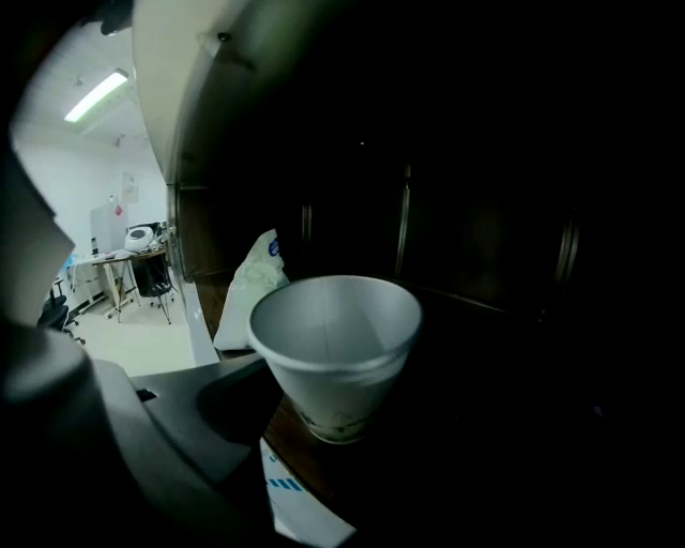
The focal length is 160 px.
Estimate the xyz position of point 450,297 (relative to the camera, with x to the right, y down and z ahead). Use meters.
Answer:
(0.213, 0.049, 0.285)

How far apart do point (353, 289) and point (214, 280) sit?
37.1cm

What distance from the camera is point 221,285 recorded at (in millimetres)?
293

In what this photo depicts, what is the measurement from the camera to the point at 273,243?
19.3 cm

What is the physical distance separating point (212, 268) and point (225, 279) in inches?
3.38

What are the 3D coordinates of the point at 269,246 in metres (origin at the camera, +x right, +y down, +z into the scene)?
(-0.092, -0.032, 0.188)

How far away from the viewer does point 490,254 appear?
0.230 meters

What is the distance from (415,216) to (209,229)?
49.0cm

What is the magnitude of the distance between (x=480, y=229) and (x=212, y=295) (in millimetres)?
503

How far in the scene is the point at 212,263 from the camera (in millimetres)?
353

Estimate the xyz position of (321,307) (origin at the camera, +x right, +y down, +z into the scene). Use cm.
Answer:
(-1.3, 2.1, 9.4)

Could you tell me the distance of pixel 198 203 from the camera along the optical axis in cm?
29.6

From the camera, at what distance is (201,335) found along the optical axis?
151mm

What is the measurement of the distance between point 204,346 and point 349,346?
165 mm

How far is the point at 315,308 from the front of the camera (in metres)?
0.092

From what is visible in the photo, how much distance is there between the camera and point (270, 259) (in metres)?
0.187

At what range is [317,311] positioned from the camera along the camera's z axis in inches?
3.65
